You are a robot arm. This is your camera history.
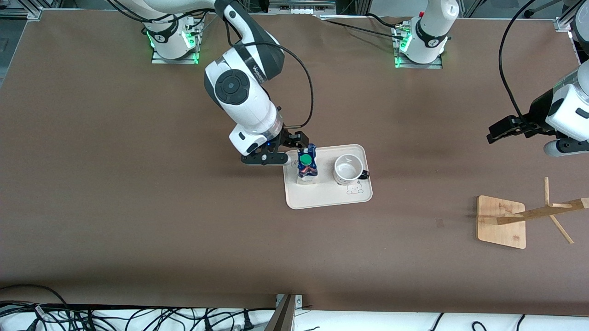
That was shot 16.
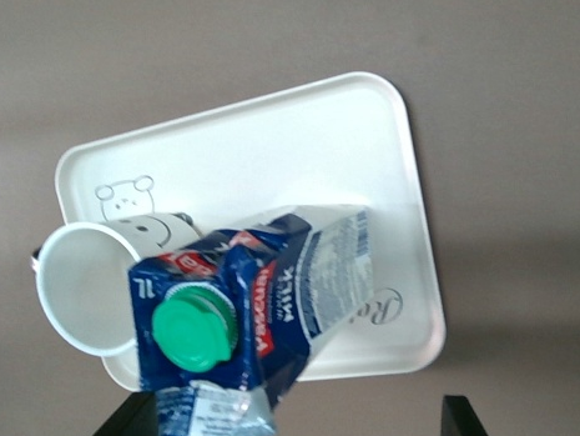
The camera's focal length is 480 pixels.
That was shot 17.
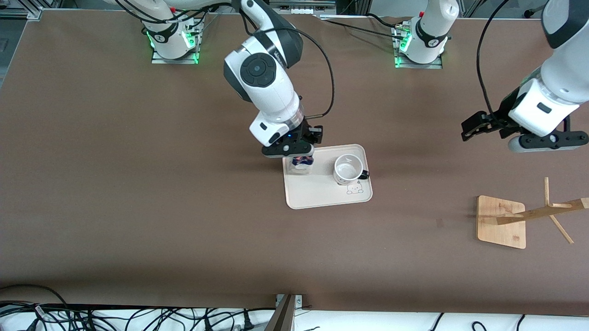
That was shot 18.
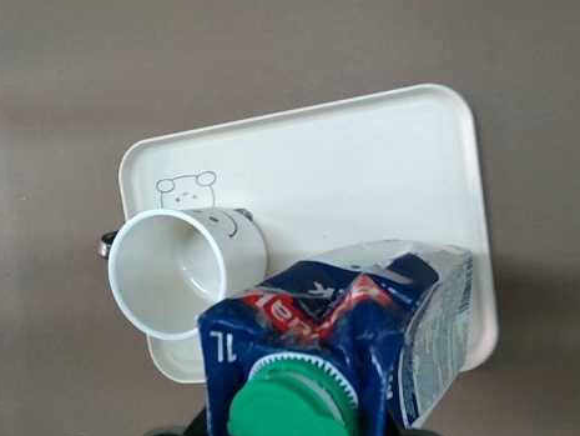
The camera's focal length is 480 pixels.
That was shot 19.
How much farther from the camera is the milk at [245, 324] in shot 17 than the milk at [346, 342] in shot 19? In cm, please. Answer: 6.6 cm
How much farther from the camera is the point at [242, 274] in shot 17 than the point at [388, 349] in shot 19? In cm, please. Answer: 7.3 cm
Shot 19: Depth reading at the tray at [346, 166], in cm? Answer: approx. 38.9 cm
